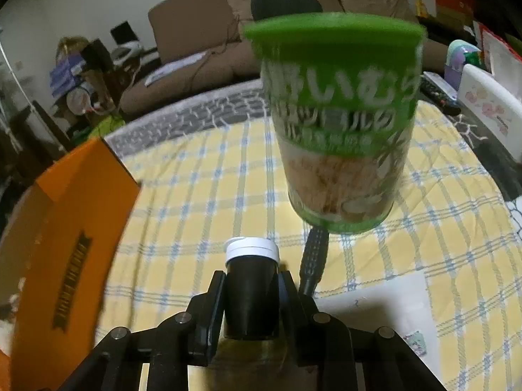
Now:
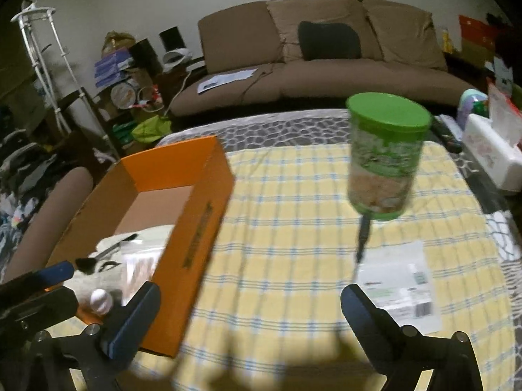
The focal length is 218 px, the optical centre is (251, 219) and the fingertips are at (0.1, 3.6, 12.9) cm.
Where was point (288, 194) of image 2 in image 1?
[199, 201]
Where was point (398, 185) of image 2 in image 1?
[374, 173]
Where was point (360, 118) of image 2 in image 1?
[261, 35]
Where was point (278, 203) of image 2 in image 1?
[183, 217]
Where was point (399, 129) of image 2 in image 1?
[354, 35]
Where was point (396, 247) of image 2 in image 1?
[376, 287]
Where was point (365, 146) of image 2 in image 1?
[283, 98]
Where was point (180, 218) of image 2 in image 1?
[29, 270]
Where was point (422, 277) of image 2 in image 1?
[419, 344]
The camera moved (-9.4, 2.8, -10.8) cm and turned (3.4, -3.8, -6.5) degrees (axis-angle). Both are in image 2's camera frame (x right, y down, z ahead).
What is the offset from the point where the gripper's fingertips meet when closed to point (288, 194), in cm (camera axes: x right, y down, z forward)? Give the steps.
Same point in image 1: (199, 201)
Lens distortion: small
With the camera's turn undone = (199, 201) rotated by (-3.4, 3.8, 6.5) degrees = (216, 209)
Shift in x = 216 − 288 = -72 px
Pixels from centre = 216 − 251 = -35 px
Depth = (focal length × move right − pixels from centre × move ahead) ÷ shift = (218 × (-9.4) − (-35) × (-10.8)) ÷ (-72) = (-2049.2 − 378) ÷ (-72) = -2427.2 ÷ (-72) = 33.7 cm
Right of the camera = (x − centre x) × depth ÷ focal length = (288 − 251) × 33.7 ÷ 218 = 5.7 cm
Down from the camera = (y − centre y) × depth ÷ focal length = (194 − 219) × 33.7 ÷ 218 = -3.9 cm
Offset = (right, down, depth) − fingertips = (5.7, -3.9, 33.7) − (0.1, 3.6, 12.9) = (5.6, -7.5, 20.8) cm
Between the fingers? no
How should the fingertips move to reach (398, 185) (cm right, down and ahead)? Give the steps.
Same point in image 1: (374, 173)
Lens distortion: too large to triangulate
Depth by eye ≈ 20.9 cm
Right of the camera ≈ 17.1 cm
Down from the camera ≈ -3.9 cm
Offset = (right, down, depth) − fingertips = (17.1, -3.9, 20.9) − (0.1, 3.6, 12.9) = (17.0, -7.5, 8.0) cm
Between the fingers? no
